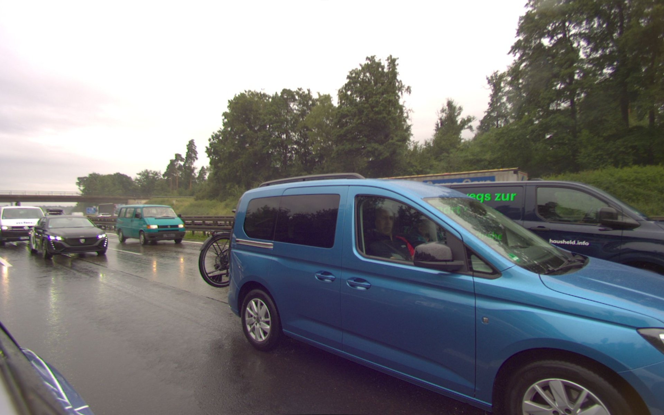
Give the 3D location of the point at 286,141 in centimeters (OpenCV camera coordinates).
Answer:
(-819, -1284, 7013)

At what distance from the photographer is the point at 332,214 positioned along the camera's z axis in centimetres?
322

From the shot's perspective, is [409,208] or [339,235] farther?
[339,235]

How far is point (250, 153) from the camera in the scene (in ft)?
234

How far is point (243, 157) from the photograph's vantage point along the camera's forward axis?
70046 mm

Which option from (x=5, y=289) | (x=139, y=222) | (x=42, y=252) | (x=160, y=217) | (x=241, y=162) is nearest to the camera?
(x=5, y=289)

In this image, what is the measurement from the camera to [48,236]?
1156 centimetres

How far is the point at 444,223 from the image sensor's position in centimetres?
254

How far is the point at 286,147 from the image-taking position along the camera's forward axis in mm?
73788

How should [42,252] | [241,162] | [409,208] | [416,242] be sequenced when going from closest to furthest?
[409,208] → [416,242] → [42,252] → [241,162]

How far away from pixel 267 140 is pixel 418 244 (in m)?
71.7

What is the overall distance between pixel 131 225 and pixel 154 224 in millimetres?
1307

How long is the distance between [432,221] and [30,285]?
8.58m

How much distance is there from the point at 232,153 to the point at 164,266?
59.1 meters

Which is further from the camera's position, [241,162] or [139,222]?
[241,162]

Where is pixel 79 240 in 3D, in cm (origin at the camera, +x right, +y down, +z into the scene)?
(-849, 113, 1185)

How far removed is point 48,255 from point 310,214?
12425mm

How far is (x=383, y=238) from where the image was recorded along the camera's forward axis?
367 centimetres

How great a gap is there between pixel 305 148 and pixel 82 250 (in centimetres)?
5710

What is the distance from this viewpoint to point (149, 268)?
16.1 meters

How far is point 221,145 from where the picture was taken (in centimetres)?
7982

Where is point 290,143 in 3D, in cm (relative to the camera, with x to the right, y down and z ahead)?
(-724, -1222, 6893)

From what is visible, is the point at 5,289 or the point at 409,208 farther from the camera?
the point at 5,289
